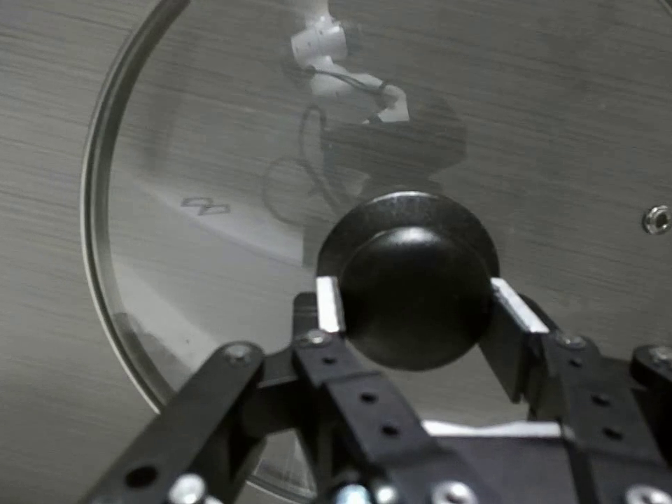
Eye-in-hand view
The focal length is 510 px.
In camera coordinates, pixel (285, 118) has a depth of 0.22 m.
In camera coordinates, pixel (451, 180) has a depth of 0.22 m.
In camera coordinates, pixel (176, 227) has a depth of 0.24 m.
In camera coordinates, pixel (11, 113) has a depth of 0.22 m.
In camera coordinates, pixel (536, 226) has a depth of 0.23 m.
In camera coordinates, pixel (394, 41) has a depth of 0.20 m.
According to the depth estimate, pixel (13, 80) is 0.22 m from the camera.
